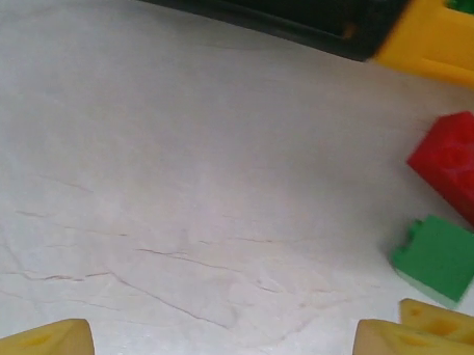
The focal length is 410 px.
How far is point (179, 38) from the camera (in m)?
0.185
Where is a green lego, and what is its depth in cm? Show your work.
Pixel: (442, 256)
Edges: (419, 288), (458, 227)
Size in the image = √((458 - 419)² + (288 - 227)²) = 72 px
Actual size ≈ 3.3 cm
Distance from the camera = focal length × actual size / size in the image = 410 × 3.3 / 72 = 18.8 cm
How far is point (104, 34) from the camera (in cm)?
17.8
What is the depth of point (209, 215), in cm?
18.8
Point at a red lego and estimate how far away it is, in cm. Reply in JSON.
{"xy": [458, 158], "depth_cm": 19.1}
